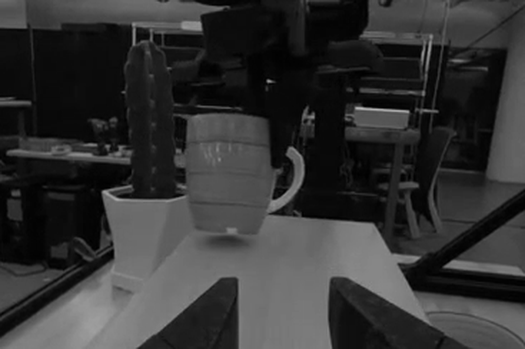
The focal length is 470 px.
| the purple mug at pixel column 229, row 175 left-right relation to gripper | left |
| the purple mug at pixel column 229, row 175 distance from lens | 40.4 centimetres |
